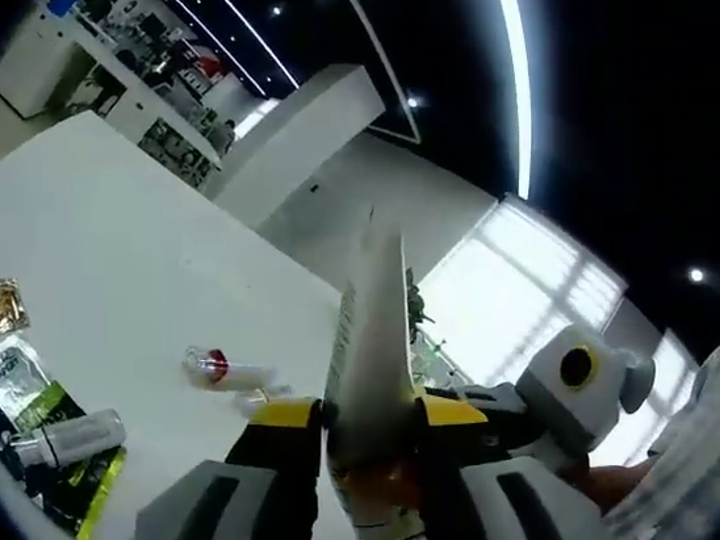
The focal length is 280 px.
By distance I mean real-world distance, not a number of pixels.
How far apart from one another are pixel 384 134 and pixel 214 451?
13.571ft

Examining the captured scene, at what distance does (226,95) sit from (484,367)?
21.037 feet

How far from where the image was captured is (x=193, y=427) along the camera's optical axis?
0.230m

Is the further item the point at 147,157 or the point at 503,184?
the point at 503,184

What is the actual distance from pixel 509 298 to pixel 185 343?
2729 mm

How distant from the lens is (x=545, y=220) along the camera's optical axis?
2539 millimetres

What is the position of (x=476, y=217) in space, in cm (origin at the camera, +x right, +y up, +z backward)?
(128.4, 58.3, -285.4)

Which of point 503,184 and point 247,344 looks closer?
point 247,344

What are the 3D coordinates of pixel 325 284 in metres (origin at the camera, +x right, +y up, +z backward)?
(-0.206, -0.086, -1.643)

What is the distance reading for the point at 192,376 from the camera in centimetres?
29.4

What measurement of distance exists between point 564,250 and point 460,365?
1.649 m

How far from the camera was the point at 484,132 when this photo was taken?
8.012 ft

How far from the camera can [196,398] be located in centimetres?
26.9

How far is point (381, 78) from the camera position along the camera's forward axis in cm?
261.3

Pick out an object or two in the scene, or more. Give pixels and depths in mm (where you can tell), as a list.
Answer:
- clear bottle [70, 436]
- green sachet [26, 393]
- small red-capped bottle [224, 369]: 320 mm
- white table [129, 242]: 360 mm
- golden sachet [0, 305]

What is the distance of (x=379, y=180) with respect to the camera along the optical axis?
3.442m

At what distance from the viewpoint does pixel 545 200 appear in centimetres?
248.2

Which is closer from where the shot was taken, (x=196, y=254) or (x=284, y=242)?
(x=196, y=254)
